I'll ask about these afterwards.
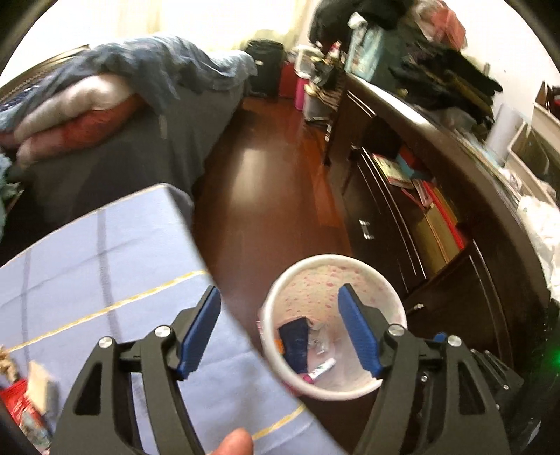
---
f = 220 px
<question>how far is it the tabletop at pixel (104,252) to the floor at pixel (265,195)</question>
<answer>Straight line: 36.2 in.</answer>
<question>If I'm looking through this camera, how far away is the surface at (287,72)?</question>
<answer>Estimated at 78.8 in.</answer>
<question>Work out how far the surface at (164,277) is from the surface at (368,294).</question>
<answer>The distance is about 12.8 in.</answer>
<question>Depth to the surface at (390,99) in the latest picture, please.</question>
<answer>I'd say 22.1 in.</answer>
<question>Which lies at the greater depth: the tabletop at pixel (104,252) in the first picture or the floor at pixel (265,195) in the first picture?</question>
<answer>The floor is the more distant one.</answer>
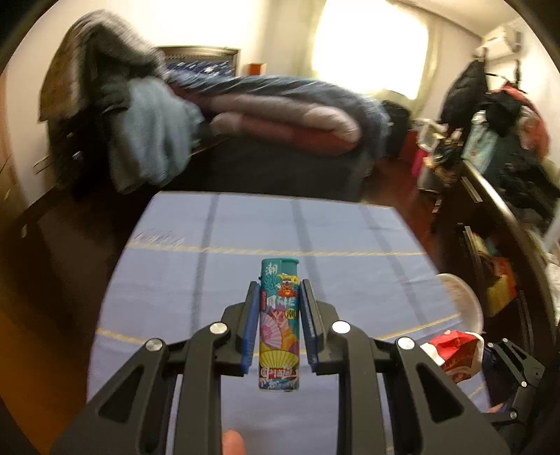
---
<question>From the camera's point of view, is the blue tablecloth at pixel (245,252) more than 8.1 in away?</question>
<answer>Yes</answer>
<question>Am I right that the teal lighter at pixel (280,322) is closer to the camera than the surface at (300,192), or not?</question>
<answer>Yes</answer>
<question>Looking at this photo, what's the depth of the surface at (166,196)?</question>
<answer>It's about 16.1 in away.</answer>
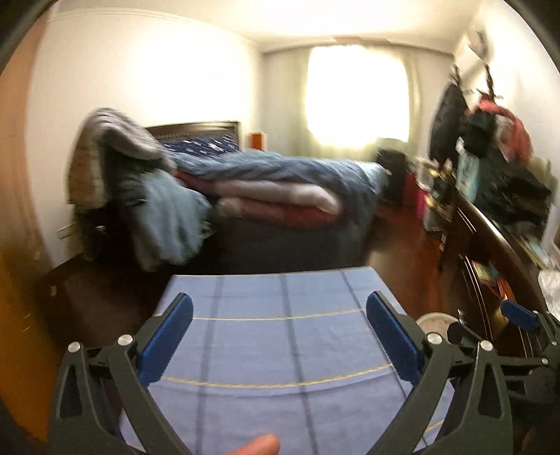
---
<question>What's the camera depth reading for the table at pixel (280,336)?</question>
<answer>It's about 15.3 in away.</answer>
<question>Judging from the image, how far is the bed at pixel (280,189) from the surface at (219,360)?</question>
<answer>The distance is about 25.0 in.</answer>
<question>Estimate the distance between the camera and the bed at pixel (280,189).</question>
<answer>About 32.0 in from the camera.</answer>
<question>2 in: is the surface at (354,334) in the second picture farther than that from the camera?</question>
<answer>Yes</answer>
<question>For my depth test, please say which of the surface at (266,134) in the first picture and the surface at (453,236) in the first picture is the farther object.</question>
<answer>The farther one is the surface at (266,134) in the first picture.</answer>
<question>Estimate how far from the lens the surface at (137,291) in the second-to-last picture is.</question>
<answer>The depth is 9.6 in.</answer>
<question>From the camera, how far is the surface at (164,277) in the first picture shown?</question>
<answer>Estimated at 7.4 in.</answer>
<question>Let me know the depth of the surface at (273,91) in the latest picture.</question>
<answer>Close to 124.6 in.</answer>
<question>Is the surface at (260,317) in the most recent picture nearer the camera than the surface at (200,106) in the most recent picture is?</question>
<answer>Yes</answer>
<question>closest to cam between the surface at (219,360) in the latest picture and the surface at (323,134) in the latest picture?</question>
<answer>The surface at (219,360) in the latest picture is in front.</answer>
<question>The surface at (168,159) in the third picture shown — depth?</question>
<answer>The surface at (168,159) in the third picture shown sits about 32.3 in away.</answer>
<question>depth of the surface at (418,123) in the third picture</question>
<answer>The surface at (418,123) in the third picture sits about 91.2 in away.</answer>
